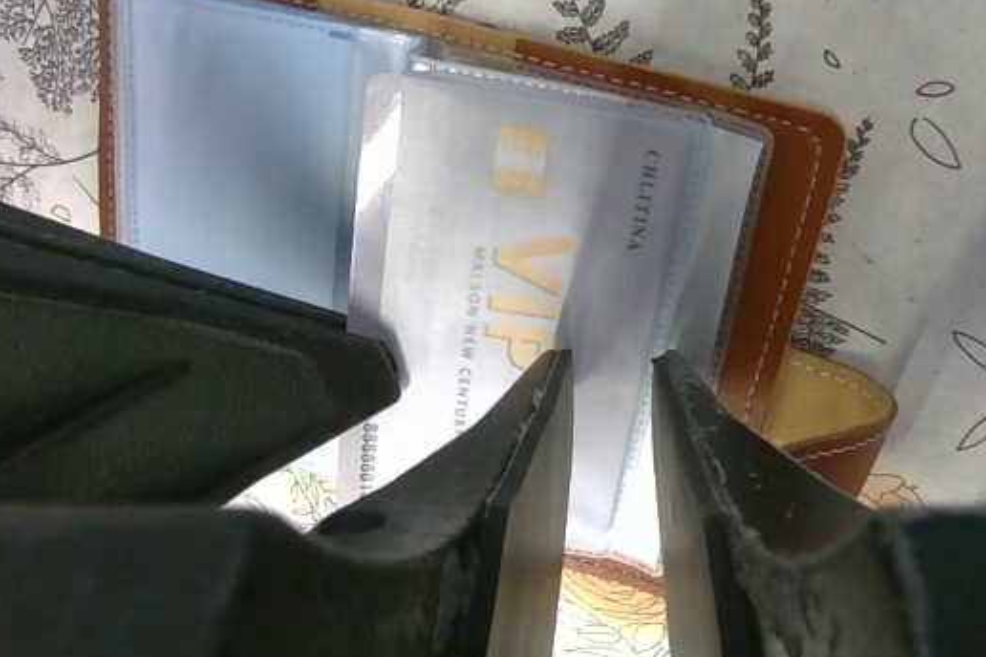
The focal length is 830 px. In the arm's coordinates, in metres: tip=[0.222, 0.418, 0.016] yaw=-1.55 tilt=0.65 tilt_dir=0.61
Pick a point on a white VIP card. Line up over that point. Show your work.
White VIP card: pixel (526, 176)
Where the gripper would land: (614, 364)
Error right in the image ≈ -0.014 m
Error up in the image ≈ 0.035 m
Image right, in the arm's axes = (cos(yaw), sin(yaw)) = (cos(-1.55), sin(-1.55)) = (0.021, -1.000)
Image up, in the arm's axes = (-sin(yaw), cos(yaw)) = (1.000, 0.021)
Move = error right × image right + error up × image up = -0.014 × (0.021, -1.000) + 0.035 × (1.000, 0.021) = (0.035, 0.015) m
Target = tip + move = (0.222, 0.418) + (0.035, 0.015) = (0.257, 0.433) m
Length of the move = √(0.035² + 0.015²) = 0.038 m
Already lined up (within 0.02 m)? 0.038 ≥ 0.02, so no
